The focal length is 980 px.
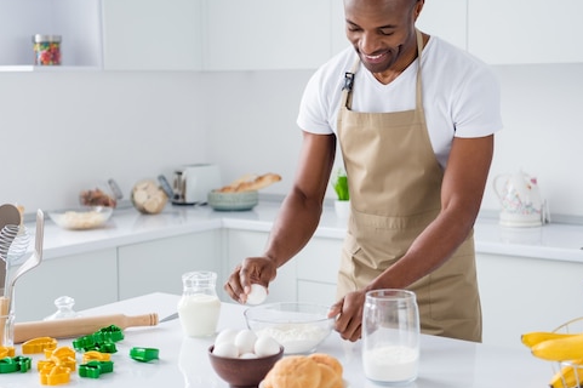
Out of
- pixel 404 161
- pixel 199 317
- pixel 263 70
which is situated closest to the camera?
pixel 199 317

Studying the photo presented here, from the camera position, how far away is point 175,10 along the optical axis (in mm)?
4228

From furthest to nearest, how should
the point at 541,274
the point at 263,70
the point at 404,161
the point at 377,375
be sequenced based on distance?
1. the point at 263,70
2. the point at 541,274
3. the point at 404,161
4. the point at 377,375

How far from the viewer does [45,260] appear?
3258 millimetres

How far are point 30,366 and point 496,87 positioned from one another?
1.21 metres

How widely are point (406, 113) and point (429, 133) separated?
0.24ft

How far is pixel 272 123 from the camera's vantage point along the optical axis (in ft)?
14.7

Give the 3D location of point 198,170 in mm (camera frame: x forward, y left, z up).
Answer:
(4350, 413, 105)

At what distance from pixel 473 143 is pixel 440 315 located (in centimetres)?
44

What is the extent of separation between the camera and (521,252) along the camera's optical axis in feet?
10.5

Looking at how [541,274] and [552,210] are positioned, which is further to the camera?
[552,210]

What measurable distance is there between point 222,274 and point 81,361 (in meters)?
2.11

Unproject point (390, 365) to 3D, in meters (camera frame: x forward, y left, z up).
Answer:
(1.67, -0.17, -0.29)

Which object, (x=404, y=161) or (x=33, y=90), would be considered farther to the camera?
(x=33, y=90)

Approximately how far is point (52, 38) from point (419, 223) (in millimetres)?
1928

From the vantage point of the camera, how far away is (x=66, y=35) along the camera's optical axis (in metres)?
4.01

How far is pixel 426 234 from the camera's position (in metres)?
2.13

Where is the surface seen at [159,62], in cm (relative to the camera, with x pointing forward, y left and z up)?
(417, 56, 56)

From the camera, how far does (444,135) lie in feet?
7.71

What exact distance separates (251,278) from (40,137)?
2.05 metres

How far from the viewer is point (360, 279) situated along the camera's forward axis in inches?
98.3

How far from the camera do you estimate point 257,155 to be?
453 centimetres

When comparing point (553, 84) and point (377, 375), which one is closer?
point (377, 375)
